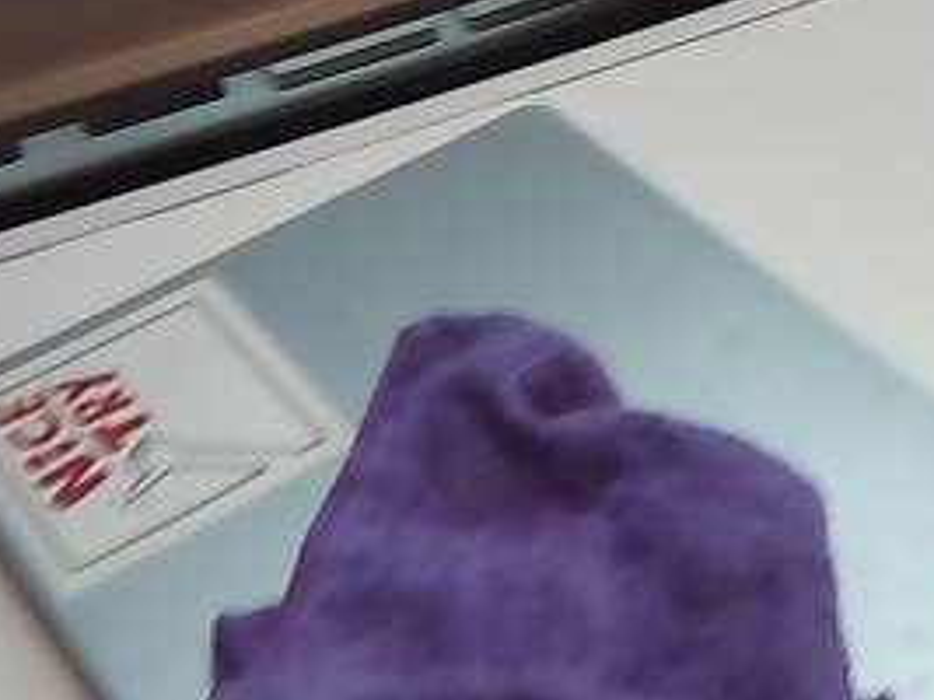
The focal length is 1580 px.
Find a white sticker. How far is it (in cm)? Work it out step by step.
Position in the image: (169, 414)
Opposite edges: (13, 493), (285, 357)
Span in the image = sqrt((285 - 13)**2 + (493 - 357)**2) = 304 px
True span ~ 8.5 cm
Depth = focal length * true span / span in the image = 1580 * 8.5 / 304 = 44.2 cm
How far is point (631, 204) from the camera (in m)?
0.50
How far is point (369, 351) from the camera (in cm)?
46.6
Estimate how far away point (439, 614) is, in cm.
37.4
